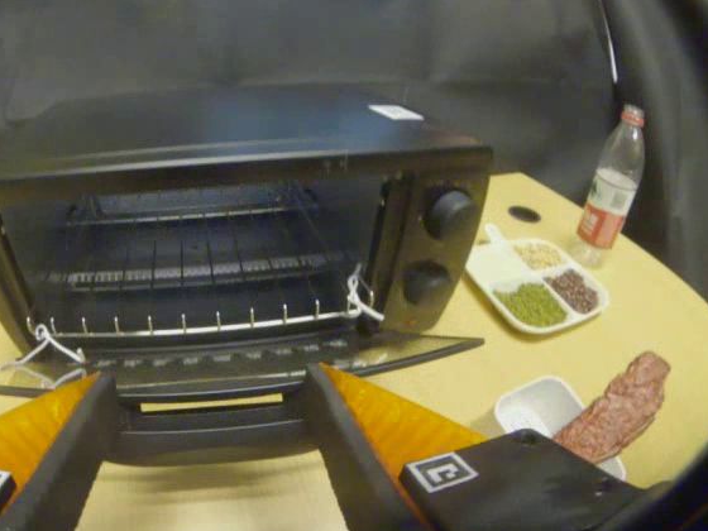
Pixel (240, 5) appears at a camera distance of 43.9 cm.
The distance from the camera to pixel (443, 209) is 26.8 cm.
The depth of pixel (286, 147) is 22.7 cm.
